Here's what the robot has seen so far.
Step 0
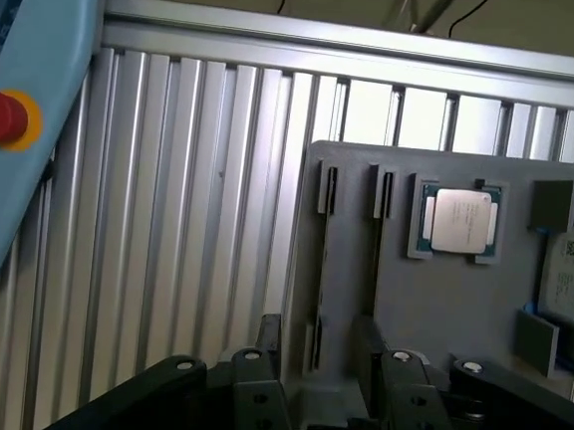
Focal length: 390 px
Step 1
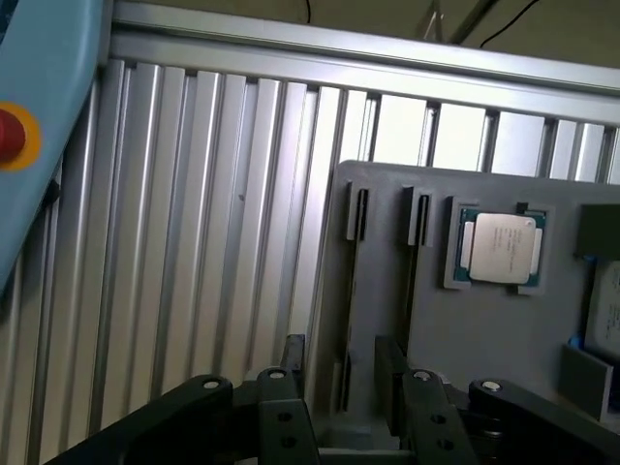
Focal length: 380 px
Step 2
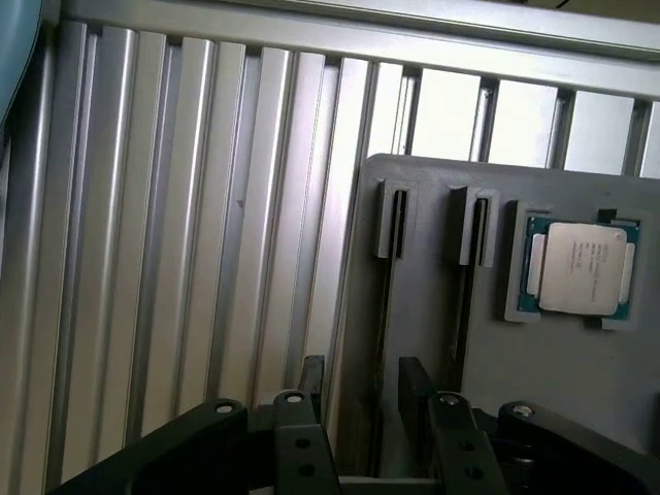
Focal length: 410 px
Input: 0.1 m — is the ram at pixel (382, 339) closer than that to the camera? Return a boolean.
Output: false
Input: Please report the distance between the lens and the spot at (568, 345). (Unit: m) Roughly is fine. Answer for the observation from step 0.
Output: Seen from the camera, the spot at (568, 345) lies at a depth of 0.24 m.
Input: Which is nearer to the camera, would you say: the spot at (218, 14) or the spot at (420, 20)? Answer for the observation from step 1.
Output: Between the spot at (218, 14) and the spot at (420, 20), the one closer to the camera is the spot at (218, 14).
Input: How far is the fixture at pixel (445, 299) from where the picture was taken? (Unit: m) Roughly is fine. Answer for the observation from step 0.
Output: The estimated depth of the fixture at pixel (445, 299) from the camera is 0.28 m.
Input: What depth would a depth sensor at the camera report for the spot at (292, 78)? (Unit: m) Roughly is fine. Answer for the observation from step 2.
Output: The estimated depth of the spot at (292, 78) from the camera is 0.21 m.
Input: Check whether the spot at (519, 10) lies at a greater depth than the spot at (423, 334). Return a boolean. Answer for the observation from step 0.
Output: true
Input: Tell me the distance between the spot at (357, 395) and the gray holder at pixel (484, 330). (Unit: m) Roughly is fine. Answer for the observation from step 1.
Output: distance from the spot at (357, 395) to the gray holder at pixel (484, 330) is roughly 0.09 m
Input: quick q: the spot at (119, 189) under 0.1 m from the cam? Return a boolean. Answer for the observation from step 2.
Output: false
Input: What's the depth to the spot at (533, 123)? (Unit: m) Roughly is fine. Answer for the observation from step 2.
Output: The spot at (533, 123) has a depth from the camera of 0.20 m.
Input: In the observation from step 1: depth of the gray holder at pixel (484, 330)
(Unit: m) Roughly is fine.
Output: The camera is separated from the gray holder at pixel (484, 330) by 0.25 m.
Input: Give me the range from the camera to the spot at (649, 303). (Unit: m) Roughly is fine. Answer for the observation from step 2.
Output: In camera coordinates, the spot at (649, 303) has a depth of 0.20 m.
